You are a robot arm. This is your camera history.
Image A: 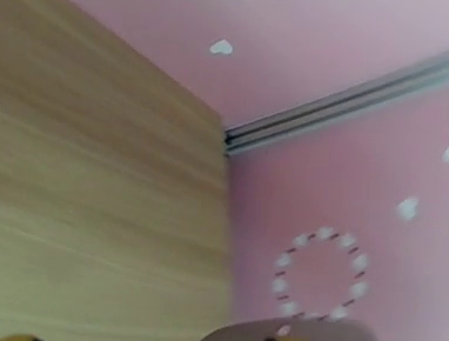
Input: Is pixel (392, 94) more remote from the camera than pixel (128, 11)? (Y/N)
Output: Y
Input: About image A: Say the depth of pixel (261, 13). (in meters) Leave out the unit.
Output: 0.690
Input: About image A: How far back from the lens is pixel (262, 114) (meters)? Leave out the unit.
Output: 0.938
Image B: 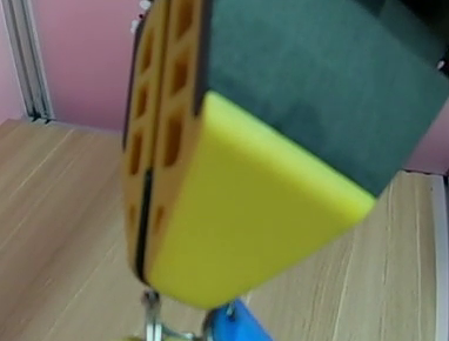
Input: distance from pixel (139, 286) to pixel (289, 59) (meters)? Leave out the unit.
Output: 0.461
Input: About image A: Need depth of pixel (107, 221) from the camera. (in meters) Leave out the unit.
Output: 0.580
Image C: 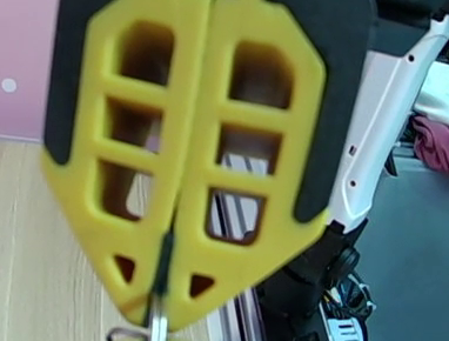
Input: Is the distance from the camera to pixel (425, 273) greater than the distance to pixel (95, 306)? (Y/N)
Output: Y
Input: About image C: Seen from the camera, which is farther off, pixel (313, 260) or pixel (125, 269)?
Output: pixel (313, 260)
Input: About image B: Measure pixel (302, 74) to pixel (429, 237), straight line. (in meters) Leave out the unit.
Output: 0.526
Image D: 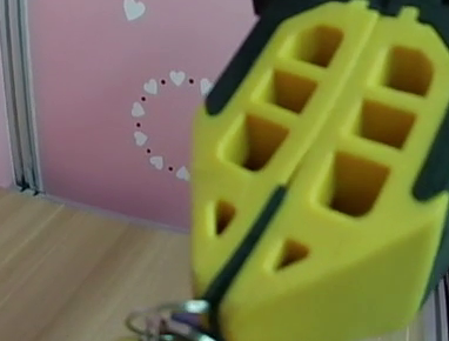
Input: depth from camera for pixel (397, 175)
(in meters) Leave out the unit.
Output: 0.073
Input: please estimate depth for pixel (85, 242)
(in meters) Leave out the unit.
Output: 0.668
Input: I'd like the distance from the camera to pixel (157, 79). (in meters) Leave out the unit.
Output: 0.711
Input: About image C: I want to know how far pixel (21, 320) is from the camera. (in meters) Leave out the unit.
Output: 0.420
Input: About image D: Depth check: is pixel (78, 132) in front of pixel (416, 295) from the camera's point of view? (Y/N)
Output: N
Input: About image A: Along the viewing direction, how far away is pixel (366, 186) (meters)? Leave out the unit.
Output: 0.834
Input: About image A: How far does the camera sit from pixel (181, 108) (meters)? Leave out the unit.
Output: 0.811
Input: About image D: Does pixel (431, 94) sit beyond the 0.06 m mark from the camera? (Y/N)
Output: Y
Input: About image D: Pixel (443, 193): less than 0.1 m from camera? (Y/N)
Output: Y
